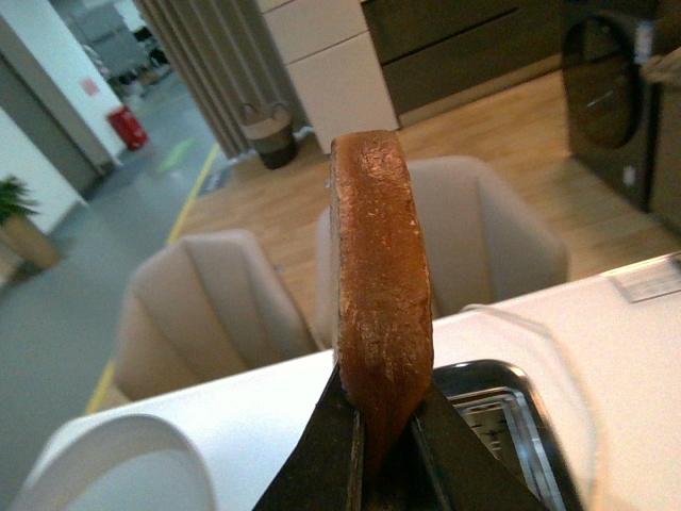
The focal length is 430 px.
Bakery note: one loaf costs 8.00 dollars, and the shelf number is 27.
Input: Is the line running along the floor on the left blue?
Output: No, the line on the floor is yellow.
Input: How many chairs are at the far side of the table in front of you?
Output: There are two chairs at the far side of the table.
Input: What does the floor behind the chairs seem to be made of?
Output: It seems to be made of wood or a wood-look material.
Input: Range to the plate near <108, 468>? Answer in a sentence.
Output: Its depth is about 32.8 centimeters.
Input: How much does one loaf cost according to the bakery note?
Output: One loaf costs 8.00 dollars.
